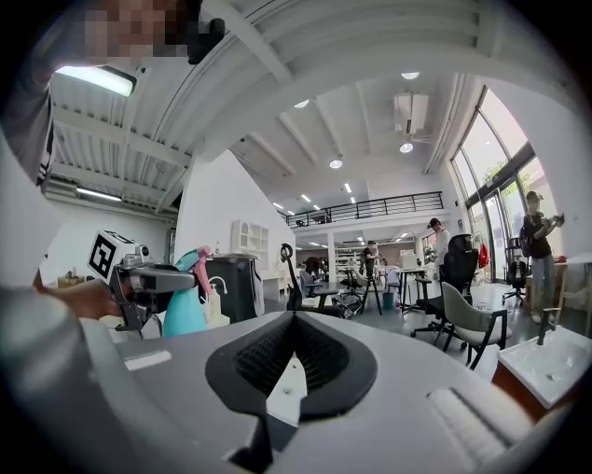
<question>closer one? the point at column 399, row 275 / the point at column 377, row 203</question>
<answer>the point at column 399, row 275</answer>
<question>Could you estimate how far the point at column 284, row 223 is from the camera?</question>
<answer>4.99 m</answer>
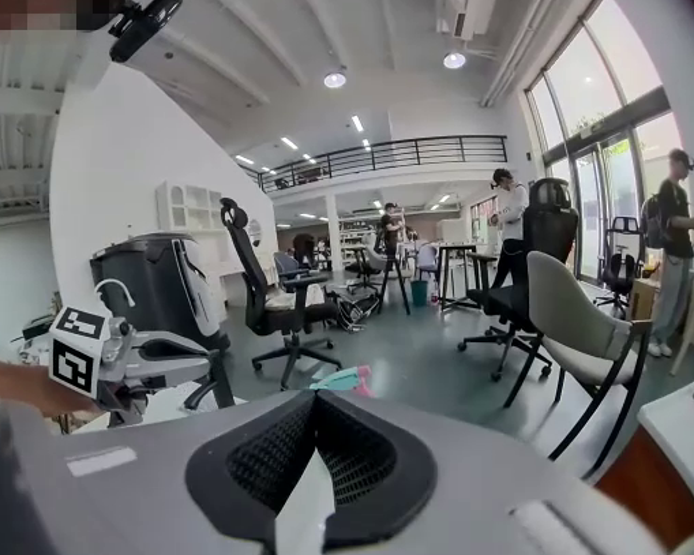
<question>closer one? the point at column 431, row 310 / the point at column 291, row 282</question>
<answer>the point at column 291, row 282</answer>
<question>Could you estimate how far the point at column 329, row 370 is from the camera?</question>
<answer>1.32 m</answer>
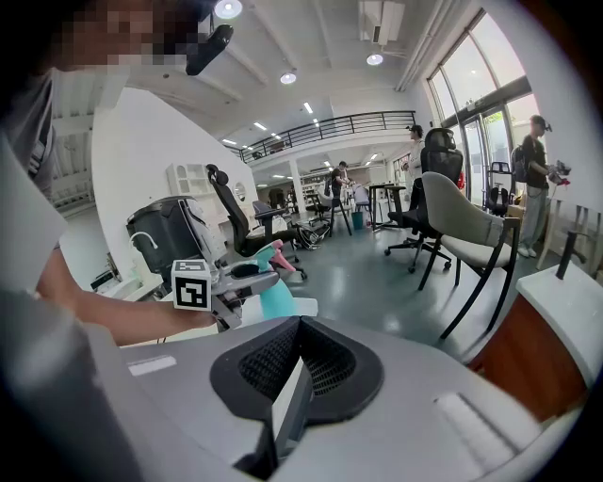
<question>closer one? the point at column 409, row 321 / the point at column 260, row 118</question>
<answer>the point at column 409, row 321</answer>
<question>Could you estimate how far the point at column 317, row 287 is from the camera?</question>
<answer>1.16 m</answer>
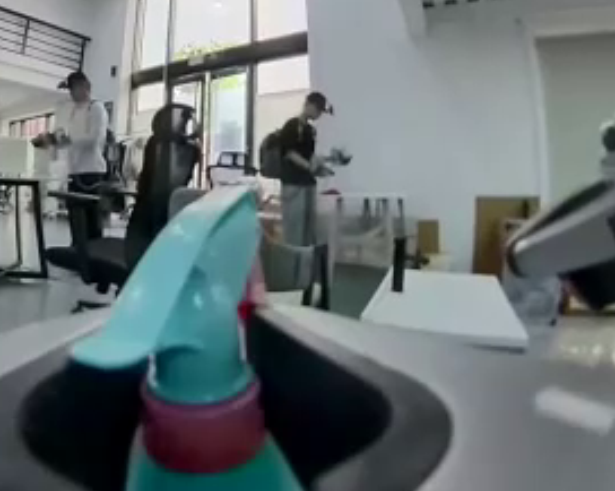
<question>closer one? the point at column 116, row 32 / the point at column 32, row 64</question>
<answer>the point at column 32, row 64</answer>
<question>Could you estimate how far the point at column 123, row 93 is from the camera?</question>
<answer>4.53 m</answer>
